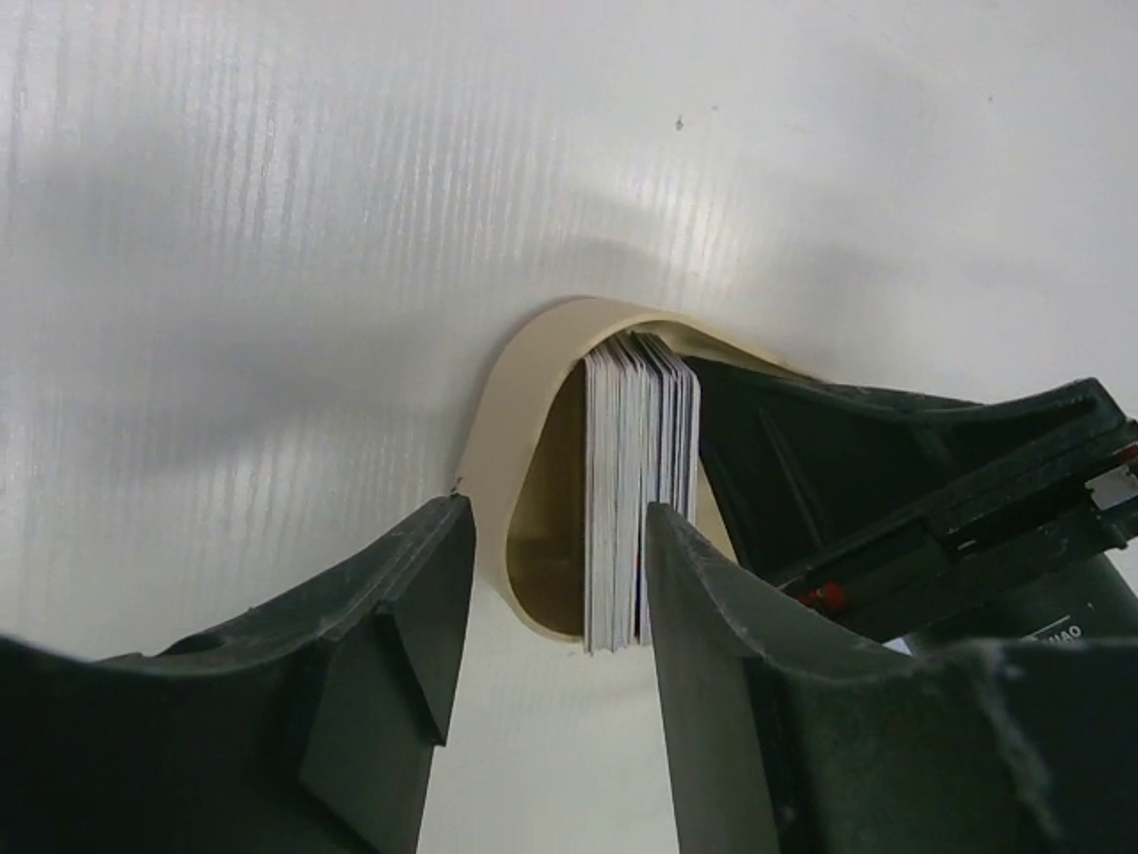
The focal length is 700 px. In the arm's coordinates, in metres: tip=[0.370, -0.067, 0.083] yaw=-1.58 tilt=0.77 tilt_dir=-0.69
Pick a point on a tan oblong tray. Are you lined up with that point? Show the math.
Tan oblong tray: at (523, 458)
Going straight down, the gripper lands at: (428, 416)
Error right in the image ~ 0.009 m
Error up in the image ~ -0.001 m
Image right, in the arm's axes = (cos(yaw), sin(yaw)) = (cos(-1.58), sin(-1.58)) = (-0.009, -1.000)
Image up, in the arm's axes = (-sin(yaw), cos(yaw)) = (1.000, -0.009)
Move = error right * image right + error up * image up = 0.009 * (-0.009, -1.000) + (-0.001) * (1.000, -0.009) = (-0.001, -0.009) m
New position = tip + move = (0.370, -0.067) + (-0.001, -0.009) = (0.369, -0.076) m
Distance to move = sqrt((-0.001)**2 + (-0.009)**2) = 0.009 m
Lined up (within 0.02 m)? 0.009 < 0.02, so yes
